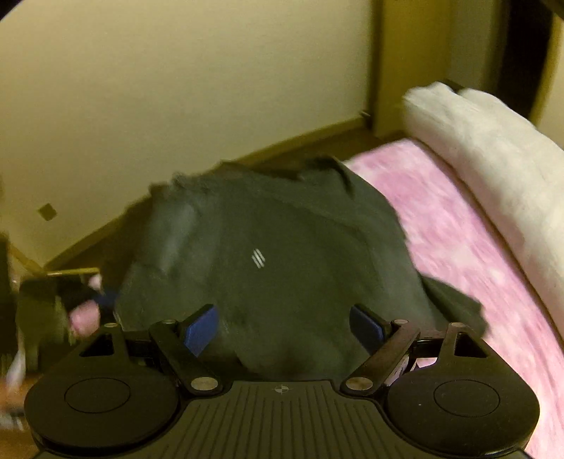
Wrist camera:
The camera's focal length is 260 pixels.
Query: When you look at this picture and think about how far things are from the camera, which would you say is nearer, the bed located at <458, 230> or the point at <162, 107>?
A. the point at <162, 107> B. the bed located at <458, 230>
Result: B
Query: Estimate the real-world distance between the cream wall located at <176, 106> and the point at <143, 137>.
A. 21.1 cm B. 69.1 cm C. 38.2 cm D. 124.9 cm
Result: A
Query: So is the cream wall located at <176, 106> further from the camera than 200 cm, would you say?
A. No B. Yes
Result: A
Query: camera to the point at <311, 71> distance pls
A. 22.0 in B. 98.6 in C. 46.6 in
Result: C
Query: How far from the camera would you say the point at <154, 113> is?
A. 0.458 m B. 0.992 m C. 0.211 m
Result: B
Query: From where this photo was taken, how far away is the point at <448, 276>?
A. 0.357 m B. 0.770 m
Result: A
